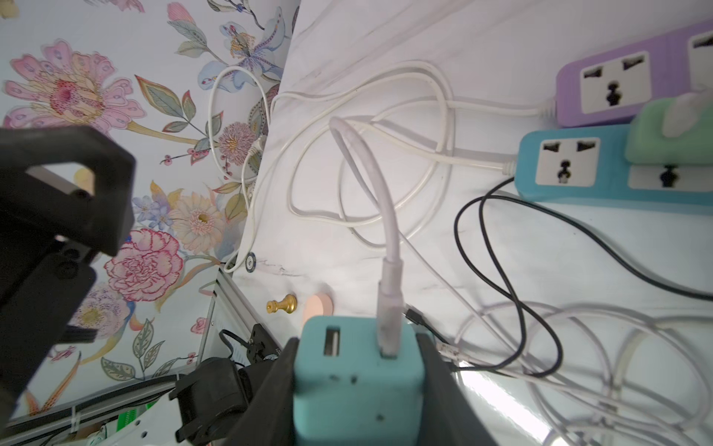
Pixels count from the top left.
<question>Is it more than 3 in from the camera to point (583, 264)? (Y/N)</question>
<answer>Y</answer>
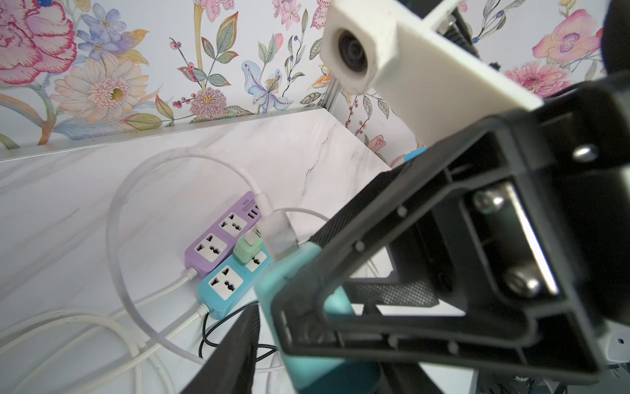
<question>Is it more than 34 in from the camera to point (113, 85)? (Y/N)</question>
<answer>N</answer>
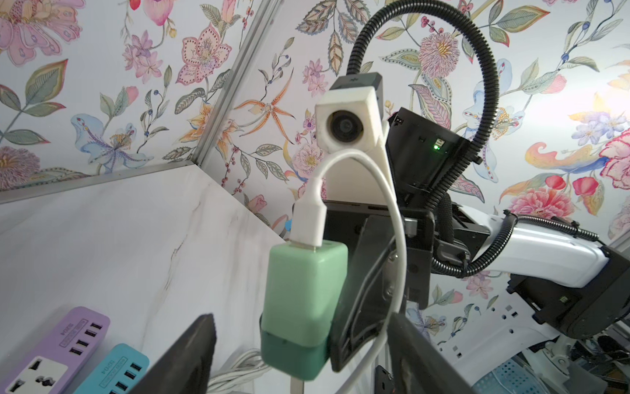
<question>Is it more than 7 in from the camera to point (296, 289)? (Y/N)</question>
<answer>N</answer>
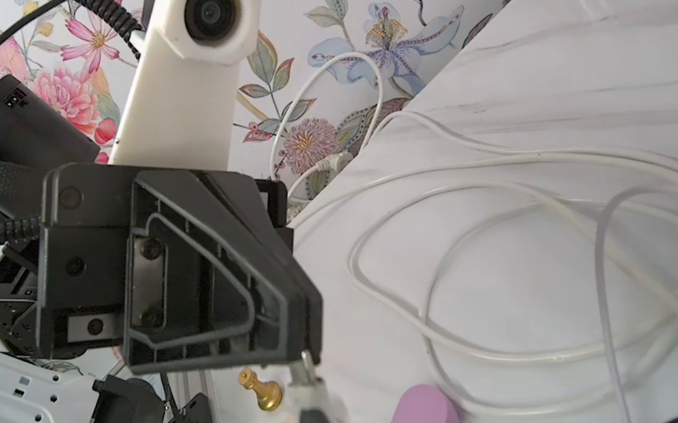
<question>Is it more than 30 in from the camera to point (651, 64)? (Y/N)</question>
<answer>N</answer>
